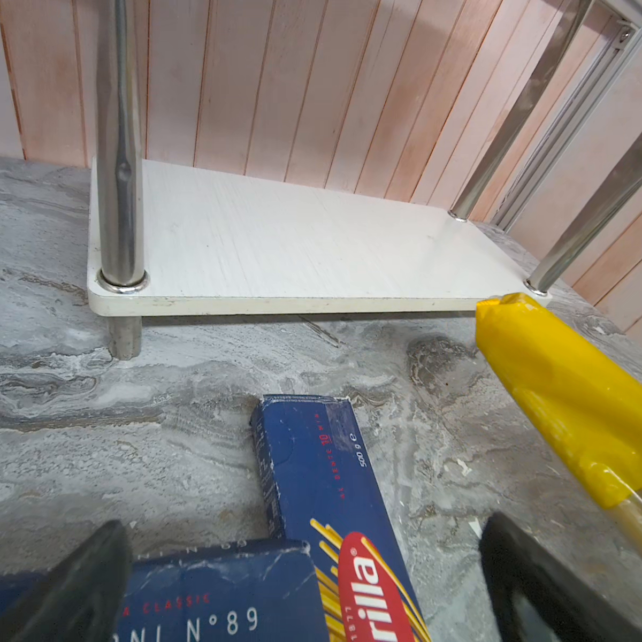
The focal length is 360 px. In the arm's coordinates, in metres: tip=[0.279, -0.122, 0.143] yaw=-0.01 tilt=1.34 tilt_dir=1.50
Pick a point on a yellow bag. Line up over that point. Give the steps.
Yellow bag: at (579, 411)
Where the gripper would land: (252, 615)
Error right in the image ≈ 0.203 m
Error up in the image ≈ 0.109 m
Image right, in the arm's axes = (cos(yaw), sin(yaw)) = (cos(-0.01), sin(-0.01)) = (1.000, -0.010)
Image up, in the arm's axes = (-sin(yaw), cos(yaw)) = (0.010, 1.000)
Move = error right * image right + error up * image up = 0.203 * (1.000, -0.010) + 0.109 * (0.010, 1.000) = (0.204, 0.107) m
New position = tip + move = (0.279, -0.122) + (0.204, 0.107) = (0.483, -0.015) m
Length of the move = sqrt(0.204^2 + 0.107^2) = 0.230 m
Lined up before moving (within 0.02 m)? 0.230 >= 0.02, so no
